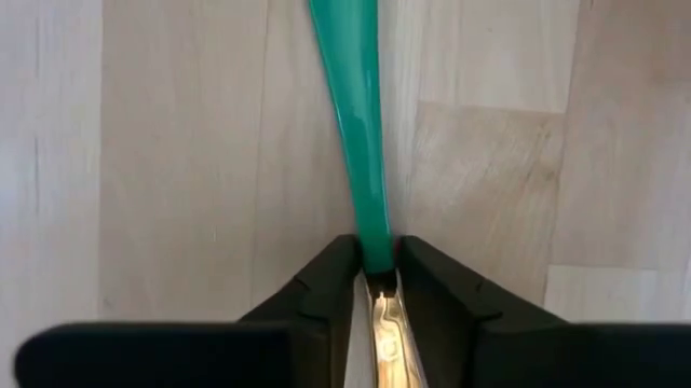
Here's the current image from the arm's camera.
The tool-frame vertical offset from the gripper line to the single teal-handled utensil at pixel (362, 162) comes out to 32 millimeters up.
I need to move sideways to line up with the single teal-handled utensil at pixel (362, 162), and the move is 6 millimeters to the left.
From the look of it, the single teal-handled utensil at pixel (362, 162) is 88 millimeters from the camera.
